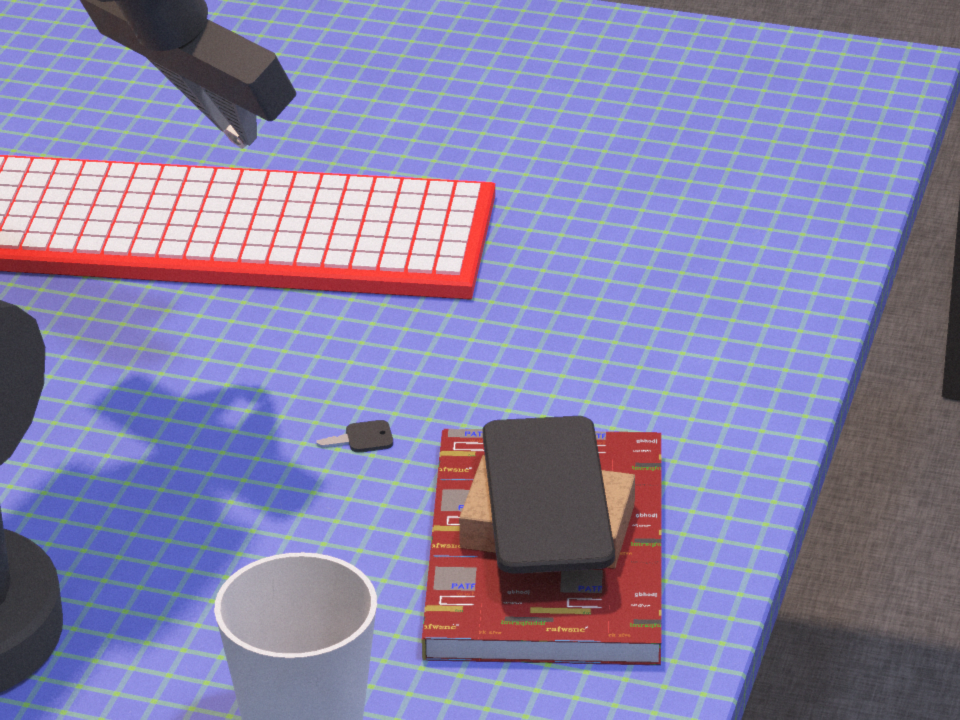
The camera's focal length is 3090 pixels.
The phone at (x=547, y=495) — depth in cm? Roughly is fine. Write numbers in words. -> One hundred eighty-two centimetres.
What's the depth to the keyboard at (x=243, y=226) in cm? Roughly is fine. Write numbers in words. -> Two hundred twelve centimetres.
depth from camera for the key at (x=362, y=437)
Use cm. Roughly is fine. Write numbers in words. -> One hundred ninety-five centimetres.
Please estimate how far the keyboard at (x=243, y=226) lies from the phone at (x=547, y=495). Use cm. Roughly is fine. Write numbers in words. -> Forty centimetres.
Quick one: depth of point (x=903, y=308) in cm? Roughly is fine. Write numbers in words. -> Three hundred eighteen centimetres.
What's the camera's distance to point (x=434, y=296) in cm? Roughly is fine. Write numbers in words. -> Two hundred eight centimetres.
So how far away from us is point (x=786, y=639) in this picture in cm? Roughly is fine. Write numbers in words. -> Two hundred seventy-six centimetres.
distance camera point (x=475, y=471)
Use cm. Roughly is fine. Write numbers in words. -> One hundred eighty-nine centimetres.
